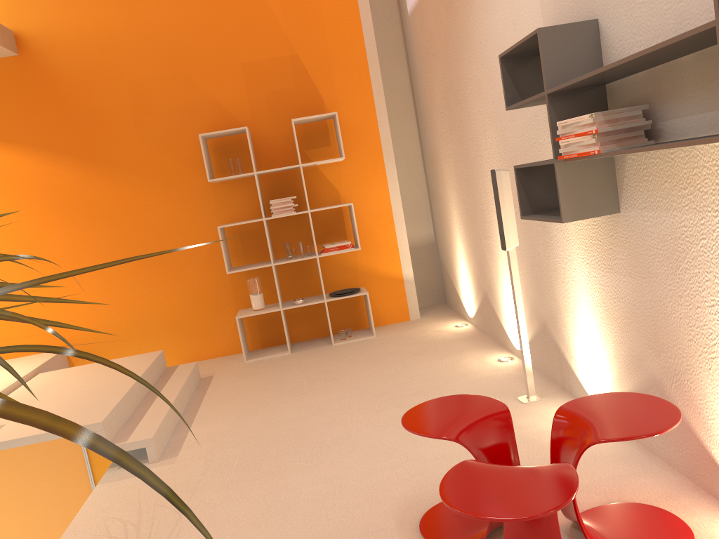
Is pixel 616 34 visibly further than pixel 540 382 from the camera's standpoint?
No

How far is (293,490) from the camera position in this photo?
293 centimetres

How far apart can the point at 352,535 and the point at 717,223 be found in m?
1.75

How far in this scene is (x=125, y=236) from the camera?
222 inches

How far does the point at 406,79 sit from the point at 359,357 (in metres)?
2.91

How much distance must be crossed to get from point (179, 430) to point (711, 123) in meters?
3.43

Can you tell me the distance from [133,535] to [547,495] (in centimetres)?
195

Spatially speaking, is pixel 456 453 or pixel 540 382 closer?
pixel 456 453

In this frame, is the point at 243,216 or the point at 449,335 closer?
the point at 449,335

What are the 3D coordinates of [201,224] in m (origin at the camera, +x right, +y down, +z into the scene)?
(-1.45, -0.41, 5.69)

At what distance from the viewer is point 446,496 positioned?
1.76m

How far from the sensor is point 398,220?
5872mm

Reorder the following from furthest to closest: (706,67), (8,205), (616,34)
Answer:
1. (8,205)
2. (616,34)
3. (706,67)

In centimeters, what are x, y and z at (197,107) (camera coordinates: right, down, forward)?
(-145, -145, 557)

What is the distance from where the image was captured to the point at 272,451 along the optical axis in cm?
343

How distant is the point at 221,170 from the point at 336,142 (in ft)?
3.54

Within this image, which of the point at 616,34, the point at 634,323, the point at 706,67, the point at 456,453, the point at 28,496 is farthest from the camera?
the point at 28,496

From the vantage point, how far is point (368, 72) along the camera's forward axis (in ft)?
18.7

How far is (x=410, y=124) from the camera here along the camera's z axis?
628cm

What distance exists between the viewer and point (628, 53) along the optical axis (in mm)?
2334

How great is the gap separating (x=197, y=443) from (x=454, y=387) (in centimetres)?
162

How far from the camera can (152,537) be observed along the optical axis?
273cm

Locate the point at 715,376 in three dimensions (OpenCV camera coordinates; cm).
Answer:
(124, 37, 217)
